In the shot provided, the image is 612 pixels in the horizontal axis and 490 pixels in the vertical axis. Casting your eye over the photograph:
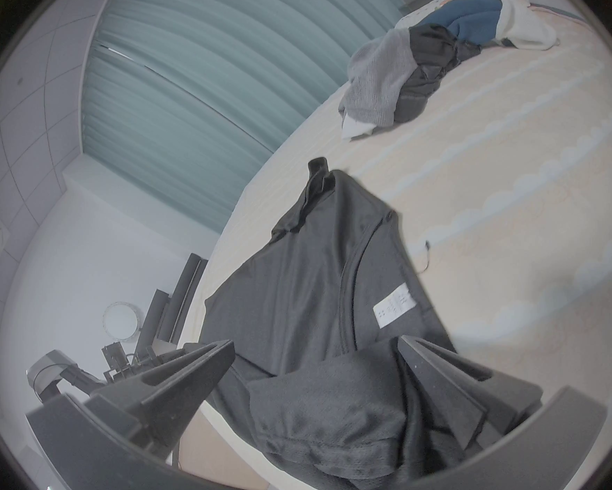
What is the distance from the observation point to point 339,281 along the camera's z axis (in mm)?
169

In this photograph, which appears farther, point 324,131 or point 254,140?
point 254,140

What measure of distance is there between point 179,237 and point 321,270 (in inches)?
102.56

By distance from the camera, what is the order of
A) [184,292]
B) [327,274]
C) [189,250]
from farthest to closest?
1. [189,250]
2. [184,292]
3. [327,274]

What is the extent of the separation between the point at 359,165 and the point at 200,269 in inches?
96.64

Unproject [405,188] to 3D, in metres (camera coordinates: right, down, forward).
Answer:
(0.103, -0.059, 0.167)

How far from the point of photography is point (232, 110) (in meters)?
1.25

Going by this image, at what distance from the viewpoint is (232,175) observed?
1761 millimetres

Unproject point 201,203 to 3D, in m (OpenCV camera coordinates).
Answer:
(-1.335, -0.532, 2.094)

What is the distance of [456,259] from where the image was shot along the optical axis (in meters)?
0.10

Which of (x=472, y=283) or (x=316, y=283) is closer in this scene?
(x=472, y=283)

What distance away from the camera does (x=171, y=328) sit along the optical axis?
1668 mm

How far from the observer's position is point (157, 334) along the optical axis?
5.078 ft

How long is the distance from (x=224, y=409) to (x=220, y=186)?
82.29 inches

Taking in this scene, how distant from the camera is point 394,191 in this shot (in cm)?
17.7

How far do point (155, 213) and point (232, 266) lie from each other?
2337mm

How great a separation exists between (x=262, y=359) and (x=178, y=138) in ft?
6.81

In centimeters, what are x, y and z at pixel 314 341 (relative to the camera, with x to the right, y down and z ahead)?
(0.8, 9.0, 15.6)

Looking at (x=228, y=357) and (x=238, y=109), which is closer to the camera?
(x=228, y=357)

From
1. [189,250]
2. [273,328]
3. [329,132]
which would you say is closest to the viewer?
[273,328]

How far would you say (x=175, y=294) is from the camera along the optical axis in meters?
1.84

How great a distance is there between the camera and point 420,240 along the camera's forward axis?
0.13 metres

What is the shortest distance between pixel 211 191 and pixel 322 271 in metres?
2.18
